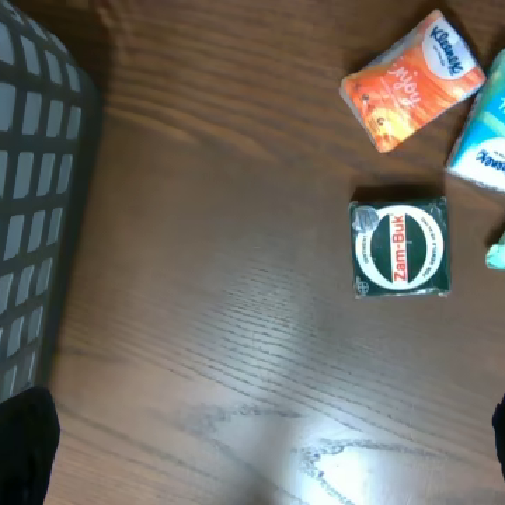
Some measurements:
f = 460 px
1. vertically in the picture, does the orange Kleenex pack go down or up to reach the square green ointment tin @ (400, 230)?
down
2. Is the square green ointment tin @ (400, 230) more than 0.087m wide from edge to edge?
No.
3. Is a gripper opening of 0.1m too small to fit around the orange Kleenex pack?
No.
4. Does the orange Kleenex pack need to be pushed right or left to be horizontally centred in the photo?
left
